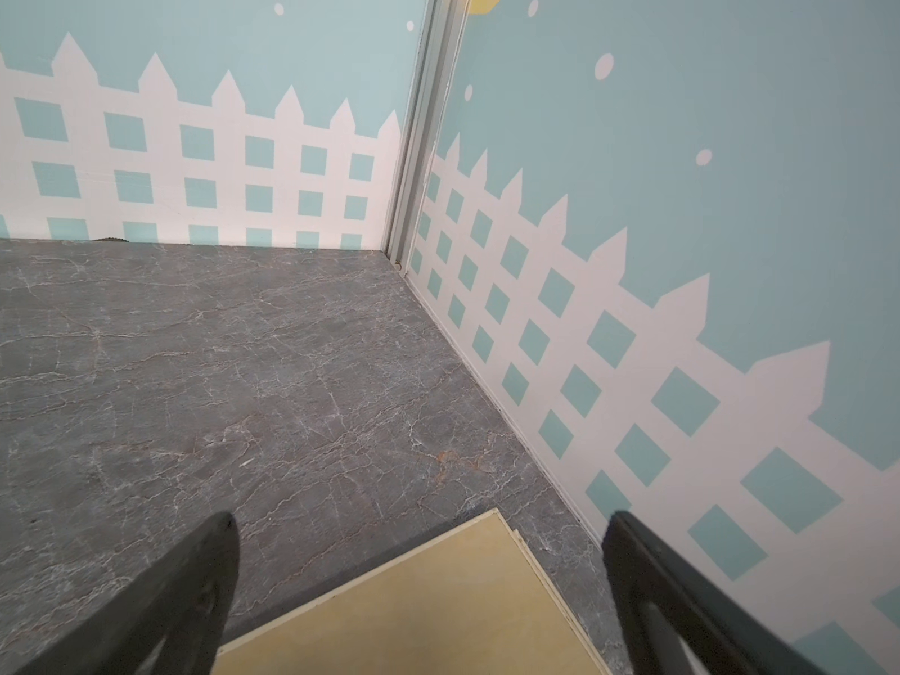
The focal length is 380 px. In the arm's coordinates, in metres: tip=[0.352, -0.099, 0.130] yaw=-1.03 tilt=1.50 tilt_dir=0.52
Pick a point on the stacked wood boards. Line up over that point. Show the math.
Stacked wood boards: at (417, 607)
Spot straight below the gripper: below the picture
Error right in the picture ≈ 0.023 m
Error up in the picture ≈ 0.041 m
Picture right, in the arm's axes = (cos(yaw), sin(yaw)) = (cos(-1.03), sin(-1.03)) = (0.515, -0.857)
Picture up, in the arm's axes = (-sin(yaw), cos(yaw)) = (0.857, 0.515)
Move = error right × picture right + error up × picture up = 0.023 × (0.515, -0.857) + 0.041 × (0.857, 0.515) = (0.047, 0.001) m
Target = tip + move = (0.352, -0.099) + (0.047, 0.001) = (0.399, -0.098) m
Distance to move = √(0.047² + 0.001²) = 0.047 m
Already lined up (within 0.02 m)? 0.047 ≥ 0.02, so no
